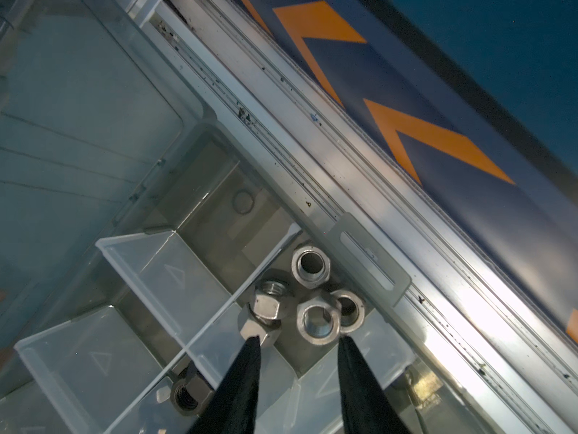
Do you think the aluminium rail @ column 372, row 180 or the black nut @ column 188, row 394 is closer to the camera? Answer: black nut
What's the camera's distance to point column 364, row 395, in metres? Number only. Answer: 0.065
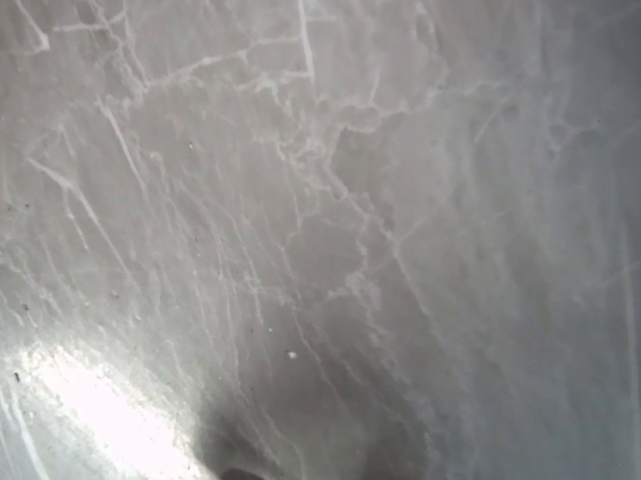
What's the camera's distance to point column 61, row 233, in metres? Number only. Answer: 0.100
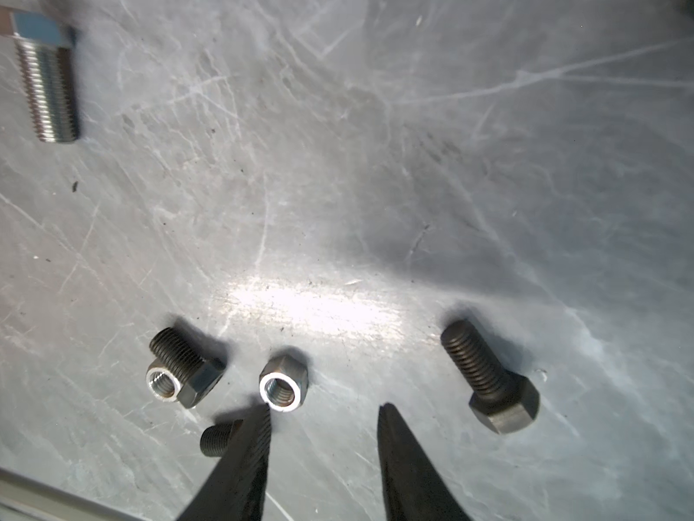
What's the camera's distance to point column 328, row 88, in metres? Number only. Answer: 0.117
